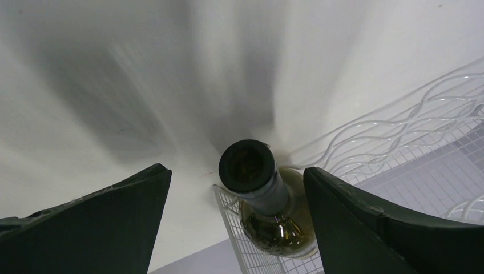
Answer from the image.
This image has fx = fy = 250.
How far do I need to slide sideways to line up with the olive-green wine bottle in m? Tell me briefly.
From here, 0.016m right.
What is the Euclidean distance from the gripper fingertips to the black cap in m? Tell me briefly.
0.020m, roughly.
